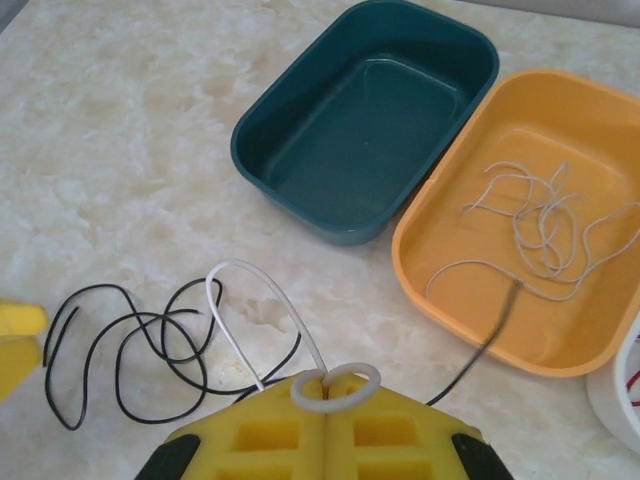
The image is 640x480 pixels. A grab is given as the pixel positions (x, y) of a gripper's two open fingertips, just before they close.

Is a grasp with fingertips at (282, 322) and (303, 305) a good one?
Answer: Yes

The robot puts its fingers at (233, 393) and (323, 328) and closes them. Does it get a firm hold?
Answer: Yes

